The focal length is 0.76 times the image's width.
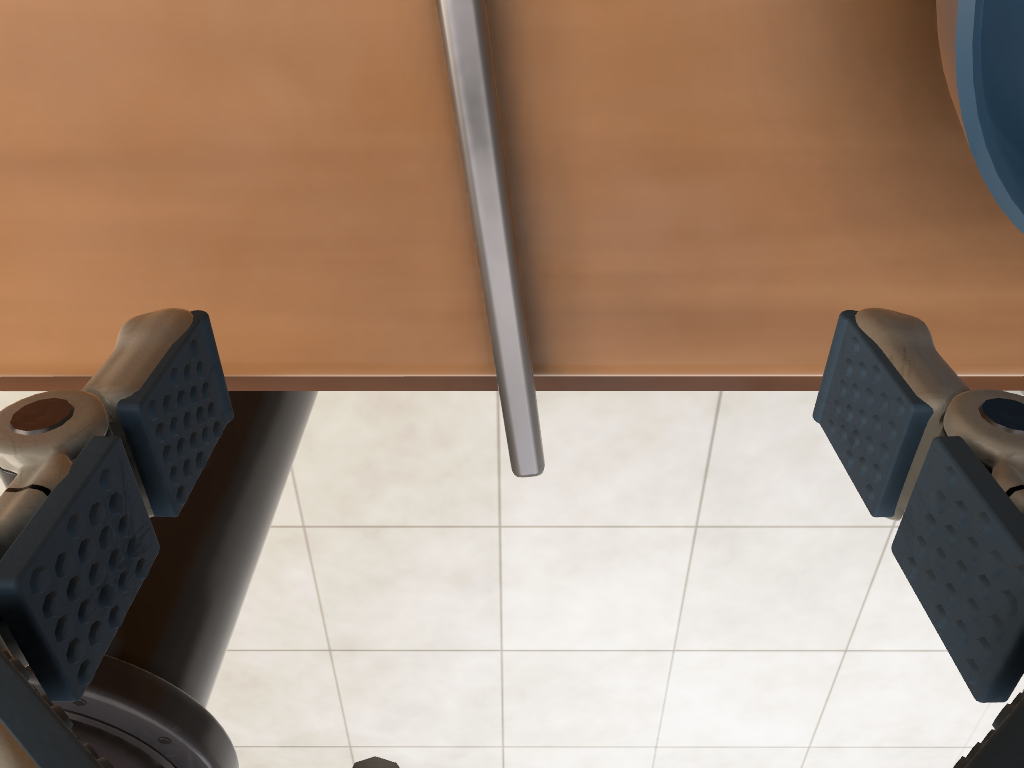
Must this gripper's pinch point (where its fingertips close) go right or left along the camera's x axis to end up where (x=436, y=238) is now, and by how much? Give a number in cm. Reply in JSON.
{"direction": "left", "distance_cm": 2.1}

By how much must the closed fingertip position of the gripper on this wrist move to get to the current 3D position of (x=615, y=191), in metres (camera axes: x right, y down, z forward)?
(0.023, -0.043, 0.051)

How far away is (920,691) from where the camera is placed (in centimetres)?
181.7

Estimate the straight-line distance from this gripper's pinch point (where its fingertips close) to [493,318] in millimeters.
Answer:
63

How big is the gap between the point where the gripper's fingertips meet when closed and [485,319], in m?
0.073

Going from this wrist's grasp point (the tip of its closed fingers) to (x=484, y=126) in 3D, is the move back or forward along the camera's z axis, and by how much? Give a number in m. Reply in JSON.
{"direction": "forward", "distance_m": 0.034}

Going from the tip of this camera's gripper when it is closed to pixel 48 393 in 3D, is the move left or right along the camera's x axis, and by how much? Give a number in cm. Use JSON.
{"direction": "left", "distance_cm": 6.8}

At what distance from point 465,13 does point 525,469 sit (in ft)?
0.404

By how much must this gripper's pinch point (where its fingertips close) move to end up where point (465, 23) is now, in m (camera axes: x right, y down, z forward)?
(-0.012, -0.070, 0.022)

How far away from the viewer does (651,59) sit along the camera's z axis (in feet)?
0.569

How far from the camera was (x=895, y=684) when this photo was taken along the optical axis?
1802 millimetres

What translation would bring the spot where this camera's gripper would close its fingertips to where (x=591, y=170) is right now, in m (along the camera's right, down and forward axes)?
(0.017, -0.047, 0.048)

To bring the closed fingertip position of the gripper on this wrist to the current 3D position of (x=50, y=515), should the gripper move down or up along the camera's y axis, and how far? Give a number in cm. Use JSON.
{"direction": "down", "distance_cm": 2.0}

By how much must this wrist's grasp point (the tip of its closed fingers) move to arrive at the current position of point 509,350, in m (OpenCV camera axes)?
(-0.003, -0.005, 0.067)

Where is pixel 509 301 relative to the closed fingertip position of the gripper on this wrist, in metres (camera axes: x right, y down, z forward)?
(-0.003, -0.017, 0.059)

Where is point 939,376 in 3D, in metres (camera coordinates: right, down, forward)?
(0.063, -0.001, 0.115)

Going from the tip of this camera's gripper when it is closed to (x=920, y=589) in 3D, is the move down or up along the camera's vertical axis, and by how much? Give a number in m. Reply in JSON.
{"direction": "down", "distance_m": 0.032}

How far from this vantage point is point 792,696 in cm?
182.9
